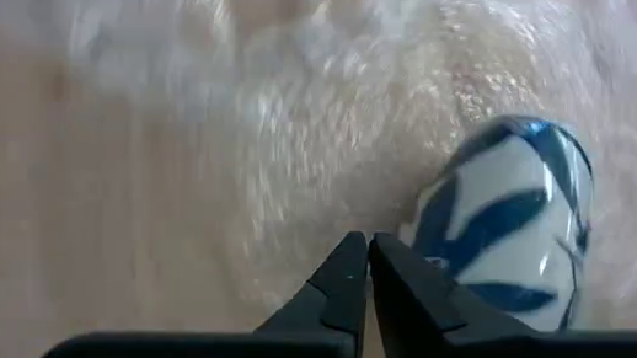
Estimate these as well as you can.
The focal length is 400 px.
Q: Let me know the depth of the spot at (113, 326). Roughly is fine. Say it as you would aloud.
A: seven inches
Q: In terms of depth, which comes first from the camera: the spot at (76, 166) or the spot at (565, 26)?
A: the spot at (76, 166)
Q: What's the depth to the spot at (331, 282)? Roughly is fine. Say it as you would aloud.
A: three inches
